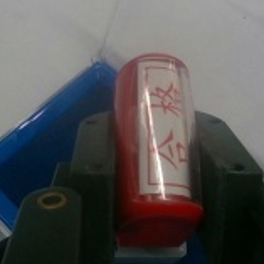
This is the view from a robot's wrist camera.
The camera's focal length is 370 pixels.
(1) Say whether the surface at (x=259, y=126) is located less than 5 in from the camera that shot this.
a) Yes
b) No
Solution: b) No
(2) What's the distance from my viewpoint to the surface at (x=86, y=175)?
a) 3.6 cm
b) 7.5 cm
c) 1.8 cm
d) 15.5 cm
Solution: b) 7.5 cm
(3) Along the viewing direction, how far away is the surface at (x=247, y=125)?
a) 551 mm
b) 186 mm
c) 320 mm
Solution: b) 186 mm
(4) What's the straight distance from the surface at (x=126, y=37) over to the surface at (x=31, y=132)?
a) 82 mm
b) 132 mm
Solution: a) 82 mm
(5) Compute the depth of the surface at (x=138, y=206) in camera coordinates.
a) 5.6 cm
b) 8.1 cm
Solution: b) 8.1 cm
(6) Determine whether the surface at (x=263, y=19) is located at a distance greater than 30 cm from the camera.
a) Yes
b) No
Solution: b) No
